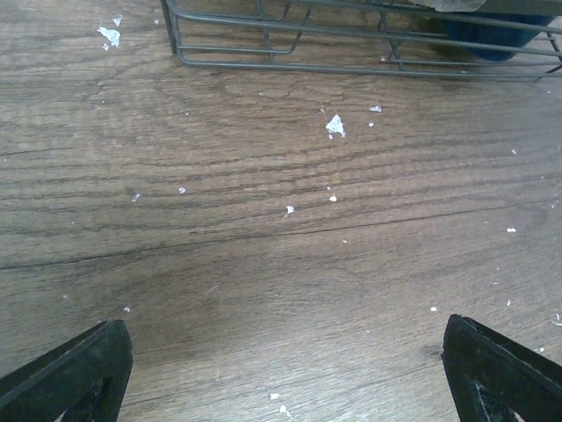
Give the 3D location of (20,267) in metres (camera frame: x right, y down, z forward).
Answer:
(-0.133, 0.027, 0.171)

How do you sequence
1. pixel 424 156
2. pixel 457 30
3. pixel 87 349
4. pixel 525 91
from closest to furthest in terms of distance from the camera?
pixel 87 349 < pixel 424 156 < pixel 457 30 < pixel 525 91

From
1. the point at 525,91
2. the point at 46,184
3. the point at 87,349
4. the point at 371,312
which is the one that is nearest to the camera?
the point at 87,349

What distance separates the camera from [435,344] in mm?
227

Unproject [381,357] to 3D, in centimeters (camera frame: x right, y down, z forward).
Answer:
(6.0, 8.9, 21.3)

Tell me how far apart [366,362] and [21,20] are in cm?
29.7

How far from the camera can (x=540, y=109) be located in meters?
0.338

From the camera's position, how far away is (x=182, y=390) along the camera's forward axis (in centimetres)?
17.6

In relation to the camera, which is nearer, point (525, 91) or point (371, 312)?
point (371, 312)

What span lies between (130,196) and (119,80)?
7.8 centimetres

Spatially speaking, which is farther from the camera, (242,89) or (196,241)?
(242,89)

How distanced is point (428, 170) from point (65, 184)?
9.80 inches

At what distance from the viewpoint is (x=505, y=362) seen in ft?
0.224

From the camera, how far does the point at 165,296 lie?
0.614 ft

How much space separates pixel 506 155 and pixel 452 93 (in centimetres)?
7.2

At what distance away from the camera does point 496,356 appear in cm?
7.1

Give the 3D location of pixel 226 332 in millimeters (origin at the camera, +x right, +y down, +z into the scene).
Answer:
(-33, 66, 191)

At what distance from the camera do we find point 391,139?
0.268 metres

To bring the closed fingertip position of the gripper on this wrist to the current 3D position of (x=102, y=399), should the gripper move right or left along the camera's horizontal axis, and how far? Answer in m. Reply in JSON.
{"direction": "left", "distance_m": 0.044}

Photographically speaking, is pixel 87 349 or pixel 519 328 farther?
pixel 519 328

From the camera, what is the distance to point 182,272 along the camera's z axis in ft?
0.635

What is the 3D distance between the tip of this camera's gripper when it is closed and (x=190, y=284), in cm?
11.1

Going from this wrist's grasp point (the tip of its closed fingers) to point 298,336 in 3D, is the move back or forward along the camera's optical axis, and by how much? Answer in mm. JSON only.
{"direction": "forward", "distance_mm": 107}

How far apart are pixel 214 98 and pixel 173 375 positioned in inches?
6.74

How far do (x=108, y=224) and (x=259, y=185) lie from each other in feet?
0.300

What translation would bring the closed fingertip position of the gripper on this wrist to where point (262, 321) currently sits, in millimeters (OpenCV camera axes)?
(-13, 27, 104)

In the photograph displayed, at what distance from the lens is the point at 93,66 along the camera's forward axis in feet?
0.701
